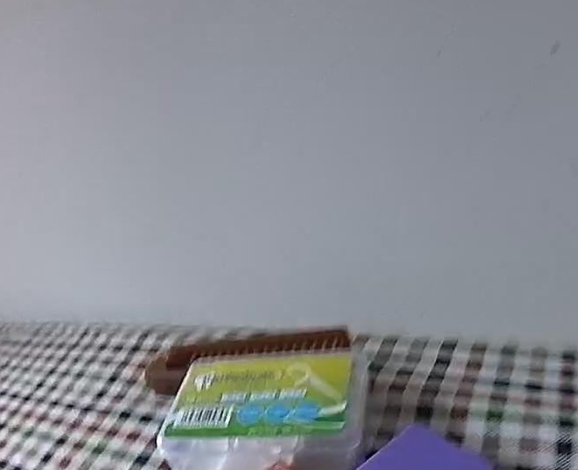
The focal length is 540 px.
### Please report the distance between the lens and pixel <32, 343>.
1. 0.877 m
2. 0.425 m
2.

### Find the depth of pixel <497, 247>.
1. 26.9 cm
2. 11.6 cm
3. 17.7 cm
1.

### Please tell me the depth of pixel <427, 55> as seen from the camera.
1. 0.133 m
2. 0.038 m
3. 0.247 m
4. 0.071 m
3.

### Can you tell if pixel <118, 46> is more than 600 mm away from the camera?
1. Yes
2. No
2.

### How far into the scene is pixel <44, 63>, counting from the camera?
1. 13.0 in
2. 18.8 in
1.

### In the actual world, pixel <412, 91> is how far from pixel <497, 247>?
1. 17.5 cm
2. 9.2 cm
2.

